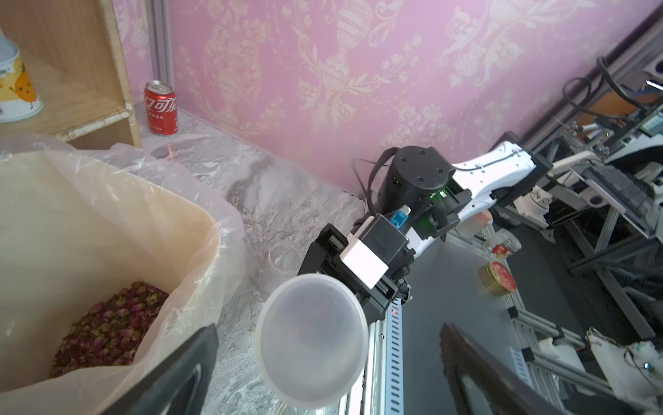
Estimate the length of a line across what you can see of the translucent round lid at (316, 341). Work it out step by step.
True size ≈ 5.5 cm
Opposite edges: (255, 341), (367, 341)
Size in pixels = 367 - 255 = 112 px
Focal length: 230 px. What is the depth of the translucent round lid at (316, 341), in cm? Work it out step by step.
Distance from the camera = focal length × true size / size in pixels = 230 × 5.5 / 112 = 11.3 cm
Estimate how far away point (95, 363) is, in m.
0.30
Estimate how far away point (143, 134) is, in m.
0.61
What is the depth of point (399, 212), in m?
0.19
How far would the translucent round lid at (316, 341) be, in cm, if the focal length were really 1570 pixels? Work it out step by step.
Distance from the camera = focal length × true size / size in pixels = 1570 × 5.5 / 112 = 77.1 cm
